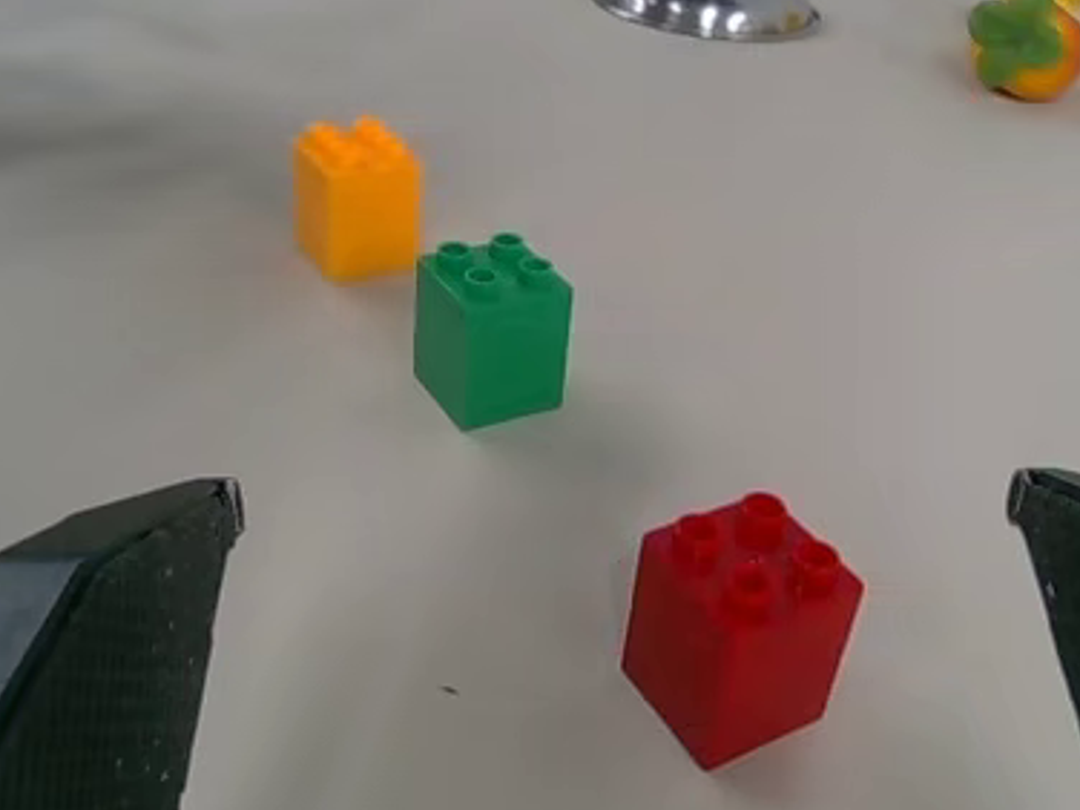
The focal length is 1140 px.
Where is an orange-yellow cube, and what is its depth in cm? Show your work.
Position in the image: (357, 179)
Edge pixels: (357, 122), (357, 277)
Apparent span = 277 - 122 = 155 px
Real span ≈ 5.0 cm
Distance from the camera = focal length * real span / apparent span = 1140 * 5.0 / 155 = 36.8 cm
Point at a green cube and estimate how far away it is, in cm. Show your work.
Position in the image: (492, 337)
Edge pixels: (492, 239), (492, 423)
Apparent span = 423 - 239 = 184 px
Real span ≈ 5.0 cm
Distance from the camera = focal length * real span / apparent span = 1140 * 5.0 / 184 = 31.0 cm
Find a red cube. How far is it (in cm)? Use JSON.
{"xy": [748, 604], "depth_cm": 20.7}
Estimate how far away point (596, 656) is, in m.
0.25
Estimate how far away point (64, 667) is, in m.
0.07
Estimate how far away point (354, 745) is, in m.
0.22
